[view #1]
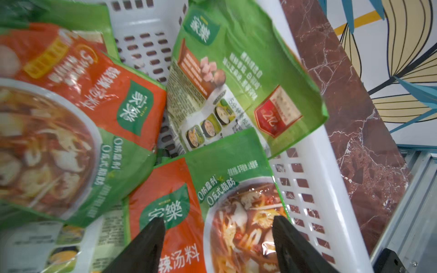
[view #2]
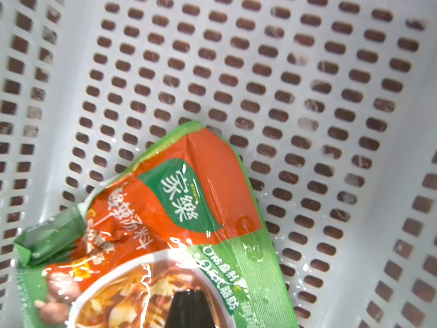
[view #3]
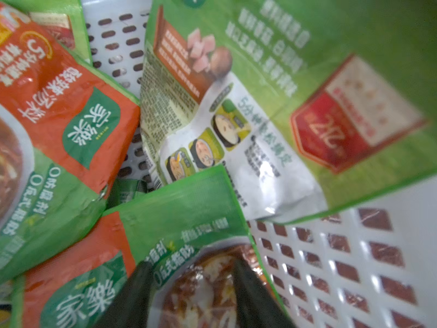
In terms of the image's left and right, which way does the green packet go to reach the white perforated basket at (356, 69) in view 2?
right

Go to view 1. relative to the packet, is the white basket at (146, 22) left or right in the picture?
left

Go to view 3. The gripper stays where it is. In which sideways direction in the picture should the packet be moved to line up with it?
right

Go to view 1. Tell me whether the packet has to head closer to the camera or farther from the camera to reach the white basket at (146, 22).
farther

